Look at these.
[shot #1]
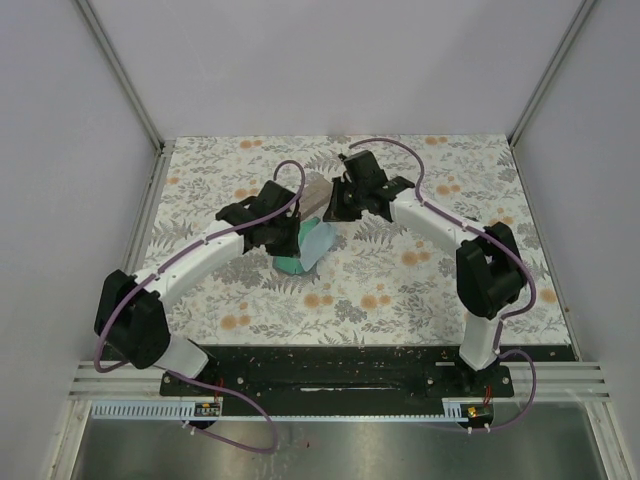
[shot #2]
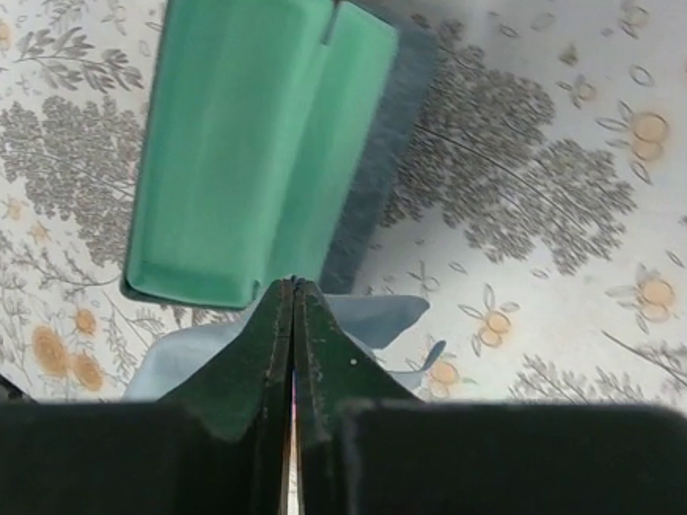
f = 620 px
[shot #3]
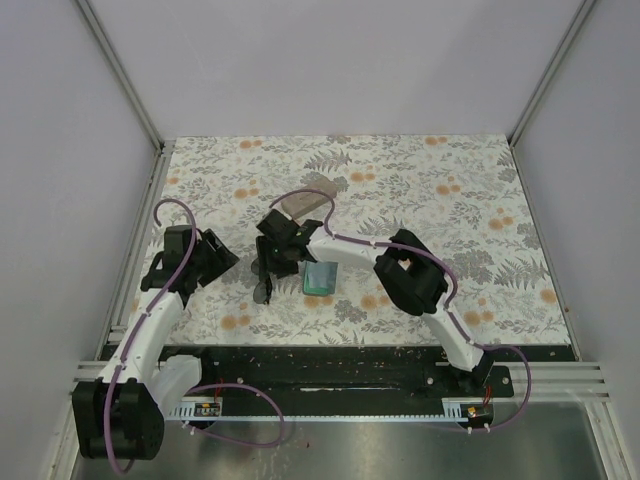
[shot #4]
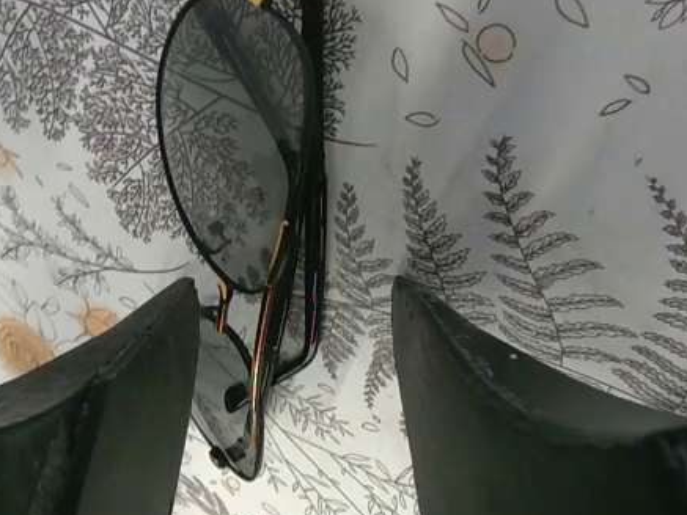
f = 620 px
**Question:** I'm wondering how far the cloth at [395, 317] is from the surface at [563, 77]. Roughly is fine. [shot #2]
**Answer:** ~11 cm

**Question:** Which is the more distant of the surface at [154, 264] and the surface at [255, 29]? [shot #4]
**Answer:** the surface at [154, 264]

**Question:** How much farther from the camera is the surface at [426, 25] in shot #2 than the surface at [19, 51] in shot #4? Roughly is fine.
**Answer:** 8 cm

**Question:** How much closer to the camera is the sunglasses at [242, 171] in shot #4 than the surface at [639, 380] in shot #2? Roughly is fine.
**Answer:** 9 cm

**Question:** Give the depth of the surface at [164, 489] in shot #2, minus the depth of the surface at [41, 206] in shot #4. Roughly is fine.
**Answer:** -16 cm

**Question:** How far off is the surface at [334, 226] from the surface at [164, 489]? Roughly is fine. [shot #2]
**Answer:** ~20 cm

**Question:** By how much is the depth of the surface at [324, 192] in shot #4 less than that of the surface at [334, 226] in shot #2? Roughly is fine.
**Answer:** 8 cm

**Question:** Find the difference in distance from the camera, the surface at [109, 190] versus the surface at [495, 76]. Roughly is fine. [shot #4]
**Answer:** ~6 cm

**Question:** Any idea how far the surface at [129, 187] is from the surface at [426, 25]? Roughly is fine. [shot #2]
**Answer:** ~20 cm

